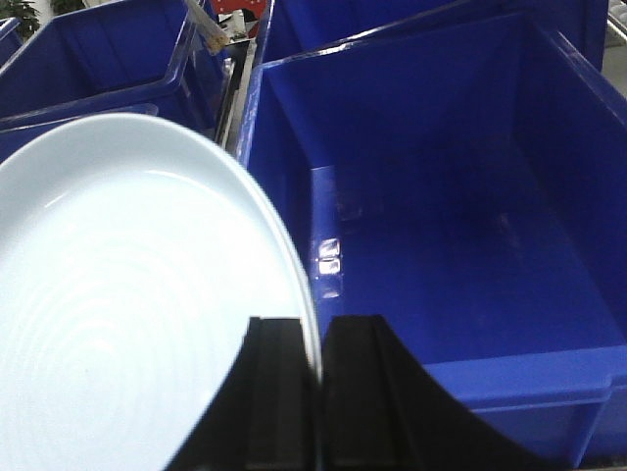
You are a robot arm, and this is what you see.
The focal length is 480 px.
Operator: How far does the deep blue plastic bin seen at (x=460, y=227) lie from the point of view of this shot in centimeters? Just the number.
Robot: 57.1
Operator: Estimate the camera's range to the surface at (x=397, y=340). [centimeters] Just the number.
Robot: 10.0
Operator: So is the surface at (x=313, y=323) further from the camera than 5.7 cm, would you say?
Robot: yes
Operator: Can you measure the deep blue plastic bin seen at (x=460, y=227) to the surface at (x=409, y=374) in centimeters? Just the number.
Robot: 50.8
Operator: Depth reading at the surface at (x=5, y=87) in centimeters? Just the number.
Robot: 82.3
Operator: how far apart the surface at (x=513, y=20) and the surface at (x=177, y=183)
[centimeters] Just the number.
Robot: 55.5
